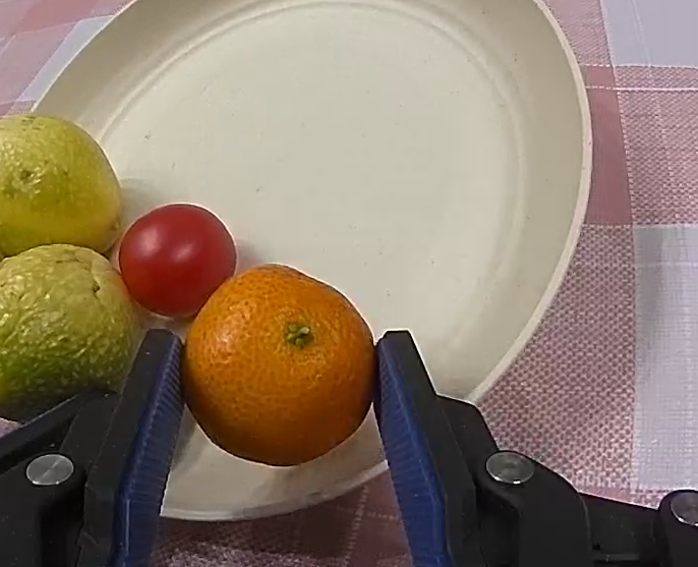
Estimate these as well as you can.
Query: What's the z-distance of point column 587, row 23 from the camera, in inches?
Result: 8.7 inches.
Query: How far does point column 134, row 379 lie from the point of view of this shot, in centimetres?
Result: 10.0 centimetres.
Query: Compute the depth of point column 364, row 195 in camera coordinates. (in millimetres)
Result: 192 millimetres.
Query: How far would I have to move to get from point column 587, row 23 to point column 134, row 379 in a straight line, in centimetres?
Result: 21.4 centimetres.
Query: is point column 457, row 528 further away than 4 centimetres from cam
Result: Yes.
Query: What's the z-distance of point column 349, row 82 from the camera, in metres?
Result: 0.211 metres.
